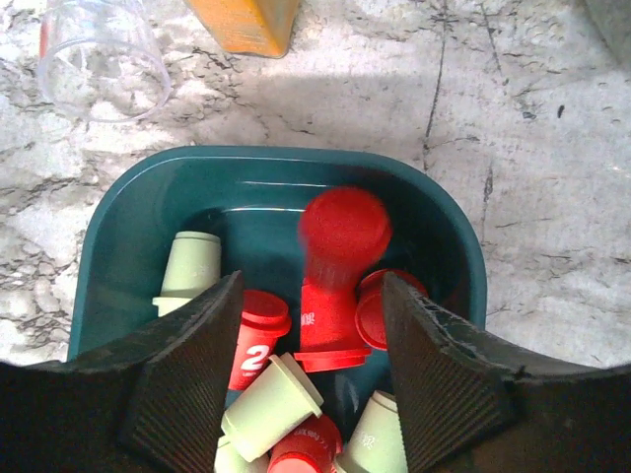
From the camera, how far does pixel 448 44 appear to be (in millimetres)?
206

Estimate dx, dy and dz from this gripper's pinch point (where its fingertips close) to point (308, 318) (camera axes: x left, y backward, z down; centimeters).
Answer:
(-0.1, -3.1, 1.9)

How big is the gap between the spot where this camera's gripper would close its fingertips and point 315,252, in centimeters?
2.2

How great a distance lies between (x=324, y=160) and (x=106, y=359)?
10.1 centimetres

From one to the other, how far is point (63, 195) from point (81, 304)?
0.120 meters

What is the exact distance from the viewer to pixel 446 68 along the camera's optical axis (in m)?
0.205

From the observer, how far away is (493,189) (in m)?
0.196

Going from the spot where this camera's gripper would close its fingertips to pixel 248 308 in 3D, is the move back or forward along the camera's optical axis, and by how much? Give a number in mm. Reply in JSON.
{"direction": "forward", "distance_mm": 33}

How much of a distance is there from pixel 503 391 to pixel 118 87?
0.896 ft

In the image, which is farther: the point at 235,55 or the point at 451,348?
the point at 235,55

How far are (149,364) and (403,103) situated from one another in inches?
7.29

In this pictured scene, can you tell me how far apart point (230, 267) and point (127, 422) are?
158 mm

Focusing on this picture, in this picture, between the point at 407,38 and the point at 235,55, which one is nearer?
the point at 407,38

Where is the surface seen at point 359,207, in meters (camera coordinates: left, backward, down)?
(-0.017, -0.159, -0.013)

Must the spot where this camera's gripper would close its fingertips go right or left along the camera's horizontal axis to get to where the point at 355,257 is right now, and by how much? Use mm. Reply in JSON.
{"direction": "right", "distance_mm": 21}

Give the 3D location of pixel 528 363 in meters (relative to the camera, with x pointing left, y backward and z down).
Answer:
(-0.037, -0.068, 0.022)

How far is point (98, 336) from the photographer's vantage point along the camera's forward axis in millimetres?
172

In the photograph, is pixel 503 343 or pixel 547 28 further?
pixel 547 28

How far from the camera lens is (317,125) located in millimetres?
217

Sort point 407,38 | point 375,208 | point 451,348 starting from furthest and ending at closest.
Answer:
1. point 407,38
2. point 375,208
3. point 451,348

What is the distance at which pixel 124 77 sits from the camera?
24.5cm

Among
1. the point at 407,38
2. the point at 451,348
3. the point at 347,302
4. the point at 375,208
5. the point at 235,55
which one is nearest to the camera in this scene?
the point at 451,348

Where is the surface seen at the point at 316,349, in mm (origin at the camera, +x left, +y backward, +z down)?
(0, -174, 50)

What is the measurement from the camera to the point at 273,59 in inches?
8.87

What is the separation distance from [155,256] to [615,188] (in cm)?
23.1

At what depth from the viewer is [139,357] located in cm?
7.5

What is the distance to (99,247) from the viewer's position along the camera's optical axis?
0.551 feet
